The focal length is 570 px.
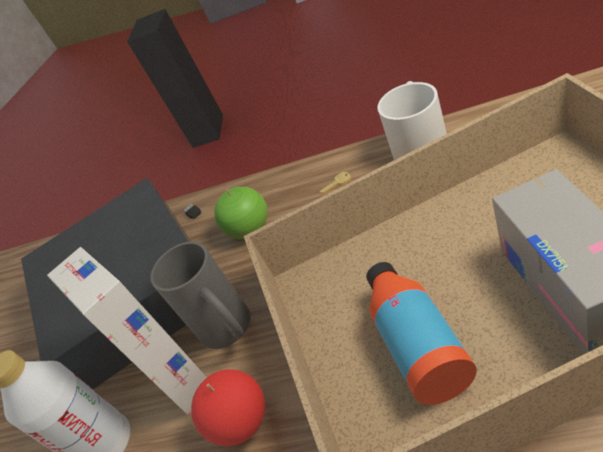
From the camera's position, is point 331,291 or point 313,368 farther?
point 331,291

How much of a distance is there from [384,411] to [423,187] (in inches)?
10.54

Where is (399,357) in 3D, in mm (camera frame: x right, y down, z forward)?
(85, 113, 494)

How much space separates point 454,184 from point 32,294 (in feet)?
1.749

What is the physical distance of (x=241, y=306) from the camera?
0.635 meters

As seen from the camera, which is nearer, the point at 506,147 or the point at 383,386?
the point at 383,386

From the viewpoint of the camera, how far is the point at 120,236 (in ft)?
2.394

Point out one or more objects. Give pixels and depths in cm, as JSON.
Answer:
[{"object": "key", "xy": [338, 181], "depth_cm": 75.8}, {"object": "bottle", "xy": [418, 337], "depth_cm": 48.5}, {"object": "box", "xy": [128, 326], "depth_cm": 50.2}]

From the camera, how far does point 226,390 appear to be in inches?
20.30

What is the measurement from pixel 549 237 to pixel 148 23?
2008mm

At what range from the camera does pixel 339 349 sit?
0.575m

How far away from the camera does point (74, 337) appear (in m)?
0.627

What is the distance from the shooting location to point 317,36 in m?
2.765

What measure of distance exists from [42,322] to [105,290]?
0.241 meters

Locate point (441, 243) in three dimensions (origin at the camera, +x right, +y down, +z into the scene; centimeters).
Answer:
(15.2, 1.9, 62.3)

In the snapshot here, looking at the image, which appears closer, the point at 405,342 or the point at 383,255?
the point at 405,342

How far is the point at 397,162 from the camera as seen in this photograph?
0.629 m

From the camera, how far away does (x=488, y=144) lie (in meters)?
0.652
